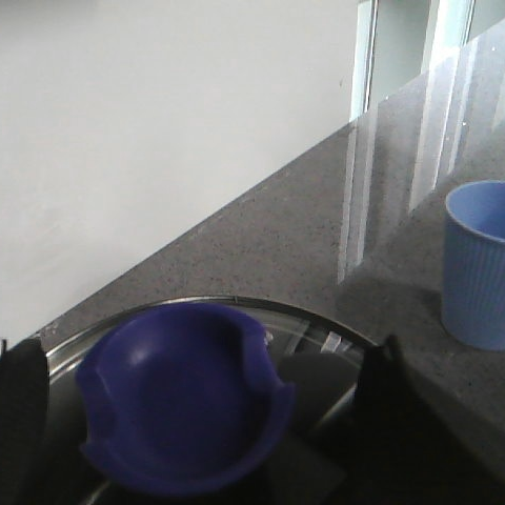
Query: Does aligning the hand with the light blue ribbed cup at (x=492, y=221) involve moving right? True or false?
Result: true
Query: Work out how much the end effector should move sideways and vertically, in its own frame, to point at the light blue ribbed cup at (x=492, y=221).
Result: 213 mm to the right; 54 mm down
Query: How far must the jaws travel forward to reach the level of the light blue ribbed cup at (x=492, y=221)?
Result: 258 mm
